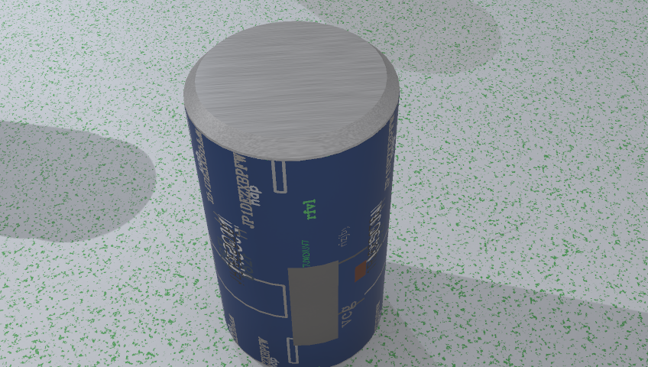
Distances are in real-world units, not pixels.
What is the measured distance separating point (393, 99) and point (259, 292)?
0.08 metres

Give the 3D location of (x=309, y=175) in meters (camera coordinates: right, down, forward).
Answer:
(-0.004, -0.002, 0.202)

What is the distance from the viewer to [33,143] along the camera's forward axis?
37.9cm

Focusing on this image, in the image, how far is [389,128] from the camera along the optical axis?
0.21 meters

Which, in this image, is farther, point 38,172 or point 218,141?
point 38,172

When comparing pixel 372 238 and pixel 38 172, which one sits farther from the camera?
pixel 38 172

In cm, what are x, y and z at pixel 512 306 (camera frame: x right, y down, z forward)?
(8.0, 5.2, 30.3)

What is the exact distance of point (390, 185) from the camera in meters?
0.24

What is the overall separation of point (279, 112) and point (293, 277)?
0.194 ft

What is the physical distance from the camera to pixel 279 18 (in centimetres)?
46.0

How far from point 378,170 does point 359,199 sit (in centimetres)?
1.1

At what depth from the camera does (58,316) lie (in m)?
0.30

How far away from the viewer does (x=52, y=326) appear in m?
0.30

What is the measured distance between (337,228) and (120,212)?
0.16 m

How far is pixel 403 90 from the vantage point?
40.7cm

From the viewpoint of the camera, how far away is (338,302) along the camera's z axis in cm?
25.0
